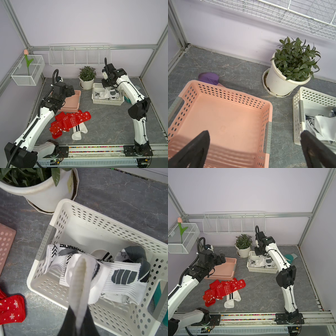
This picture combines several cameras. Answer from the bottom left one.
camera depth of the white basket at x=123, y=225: 205mm.
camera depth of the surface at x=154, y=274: 261mm.
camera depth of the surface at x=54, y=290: 238mm.
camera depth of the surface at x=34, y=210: 278mm.
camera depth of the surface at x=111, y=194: 284mm.
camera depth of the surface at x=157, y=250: 248mm.
